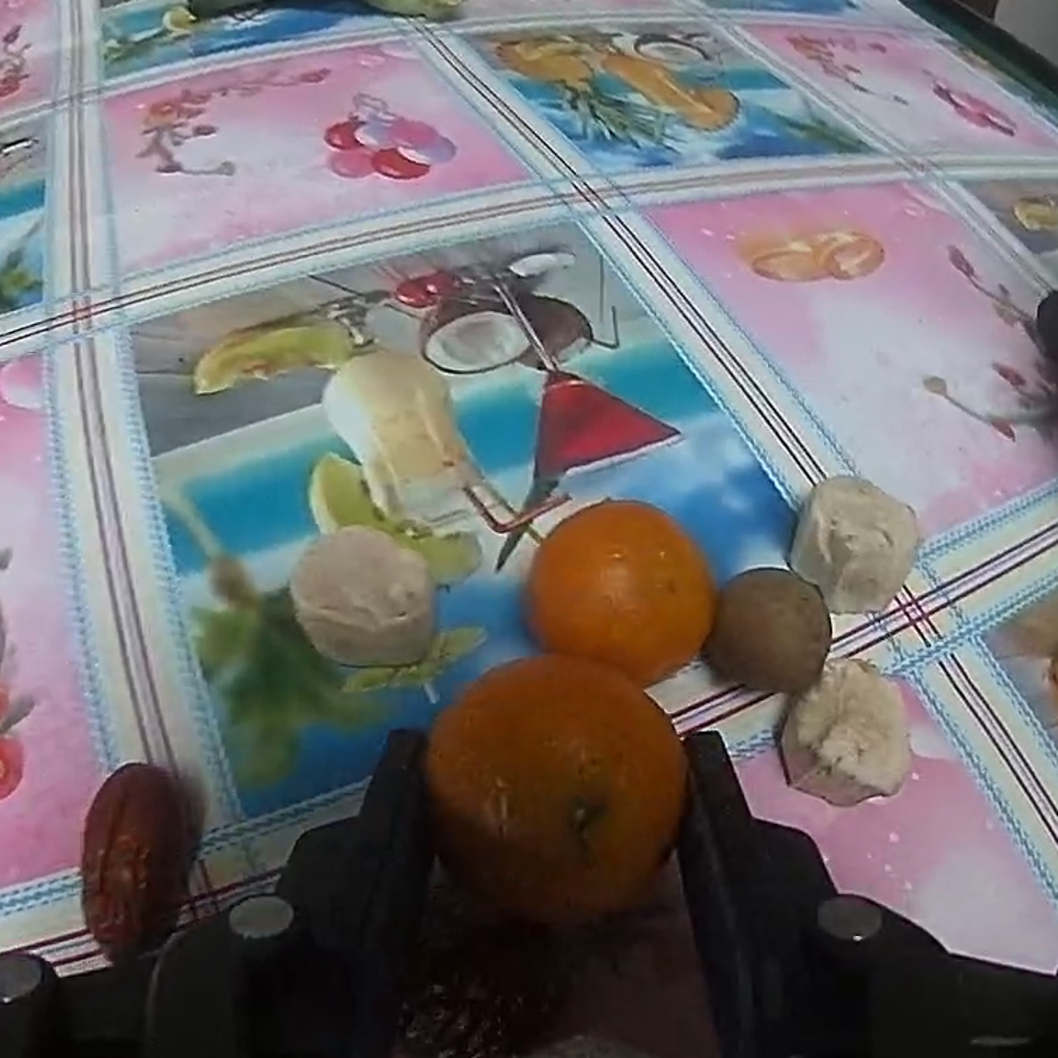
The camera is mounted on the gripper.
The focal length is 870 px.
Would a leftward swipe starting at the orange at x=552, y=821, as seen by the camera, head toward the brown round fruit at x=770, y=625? no
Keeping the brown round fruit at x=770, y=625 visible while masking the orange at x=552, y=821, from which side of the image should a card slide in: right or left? left
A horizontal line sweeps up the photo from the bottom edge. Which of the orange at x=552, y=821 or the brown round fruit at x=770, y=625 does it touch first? the orange
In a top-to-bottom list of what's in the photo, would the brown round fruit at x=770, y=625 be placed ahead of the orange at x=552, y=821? yes
